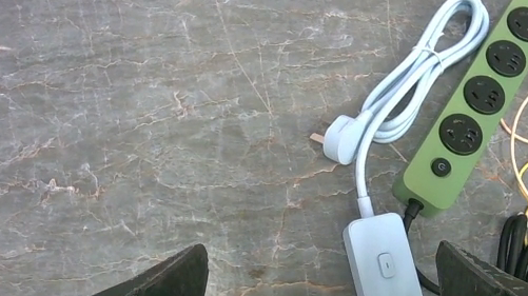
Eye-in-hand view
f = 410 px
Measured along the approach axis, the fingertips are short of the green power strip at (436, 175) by 144 mm.
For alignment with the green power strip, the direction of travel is right.
